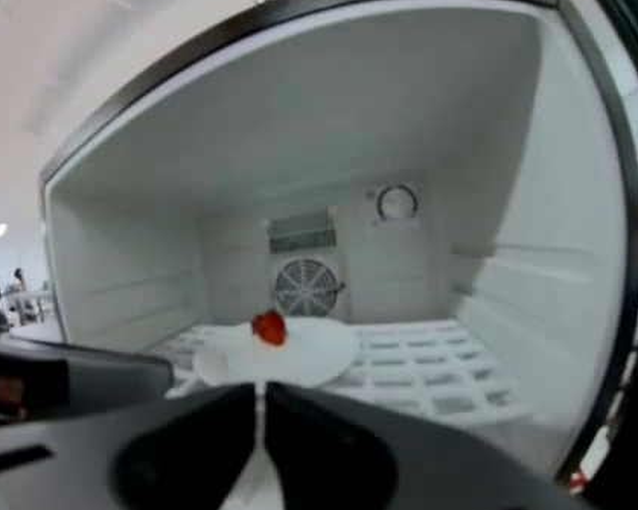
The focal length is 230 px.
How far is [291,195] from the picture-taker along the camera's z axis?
0.290m

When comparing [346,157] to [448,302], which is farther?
[448,302]

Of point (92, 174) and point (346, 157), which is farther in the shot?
point (346, 157)

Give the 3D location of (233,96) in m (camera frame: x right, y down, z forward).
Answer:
(-0.041, -0.086, 0.105)

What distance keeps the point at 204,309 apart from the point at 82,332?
19.0 cm

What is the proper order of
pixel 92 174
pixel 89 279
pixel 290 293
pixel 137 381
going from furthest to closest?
pixel 290 293 → pixel 89 279 → pixel 92 174 → pixel 137 381

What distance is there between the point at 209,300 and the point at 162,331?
9.5cm

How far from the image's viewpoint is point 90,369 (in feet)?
0.166

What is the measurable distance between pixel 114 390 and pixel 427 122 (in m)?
0.240

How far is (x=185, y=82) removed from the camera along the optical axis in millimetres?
86

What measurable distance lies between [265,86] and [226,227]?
0.239 meters

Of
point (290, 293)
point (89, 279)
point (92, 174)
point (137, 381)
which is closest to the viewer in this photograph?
point (137, 381)

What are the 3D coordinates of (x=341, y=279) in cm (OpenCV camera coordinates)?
(2.9, 3.0, 28.9)

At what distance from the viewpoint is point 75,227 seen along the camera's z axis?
141 millimetres

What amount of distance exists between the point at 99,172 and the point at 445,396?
0.990ft

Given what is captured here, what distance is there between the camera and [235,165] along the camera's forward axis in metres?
0.187

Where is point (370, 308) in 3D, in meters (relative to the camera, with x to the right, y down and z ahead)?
(0.066, 0.065, 0.287)

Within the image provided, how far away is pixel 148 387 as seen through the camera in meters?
0.073

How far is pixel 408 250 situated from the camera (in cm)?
27.6

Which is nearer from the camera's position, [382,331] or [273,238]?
[382,331]

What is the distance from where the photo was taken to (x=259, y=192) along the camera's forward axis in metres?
0.276

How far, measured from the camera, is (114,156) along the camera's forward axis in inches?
4.59

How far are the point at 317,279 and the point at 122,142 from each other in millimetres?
243
